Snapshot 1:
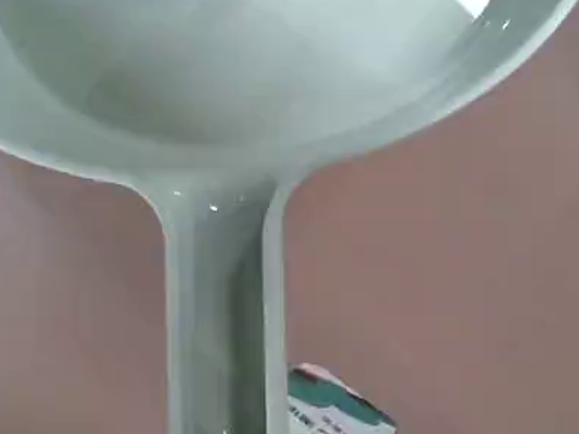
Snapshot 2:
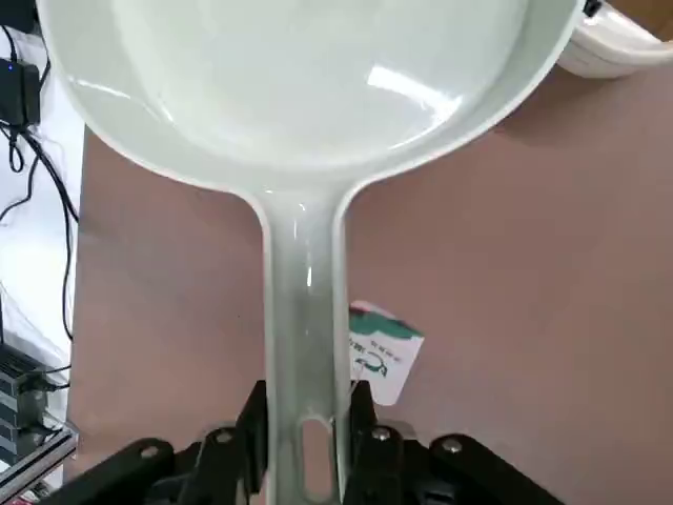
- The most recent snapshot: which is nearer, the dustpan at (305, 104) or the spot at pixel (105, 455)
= dustpan at (305, 104)
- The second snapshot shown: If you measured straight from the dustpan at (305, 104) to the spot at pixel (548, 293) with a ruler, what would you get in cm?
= 32.0
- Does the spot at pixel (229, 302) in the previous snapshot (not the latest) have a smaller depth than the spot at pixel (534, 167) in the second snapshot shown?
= Yep
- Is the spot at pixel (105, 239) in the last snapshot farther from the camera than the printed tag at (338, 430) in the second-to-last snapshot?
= Yep
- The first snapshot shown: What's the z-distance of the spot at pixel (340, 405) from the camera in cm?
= 47.9
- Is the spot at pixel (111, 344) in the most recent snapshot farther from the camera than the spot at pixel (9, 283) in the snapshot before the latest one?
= Yep
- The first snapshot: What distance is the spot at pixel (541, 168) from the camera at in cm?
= 42.6
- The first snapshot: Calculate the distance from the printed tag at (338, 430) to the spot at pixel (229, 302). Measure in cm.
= 37.5
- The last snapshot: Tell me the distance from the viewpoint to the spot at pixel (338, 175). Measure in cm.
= 17.4
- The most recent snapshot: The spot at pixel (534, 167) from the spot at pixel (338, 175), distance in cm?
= 27.2
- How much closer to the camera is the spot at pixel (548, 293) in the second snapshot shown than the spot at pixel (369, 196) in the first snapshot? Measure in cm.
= 6.2
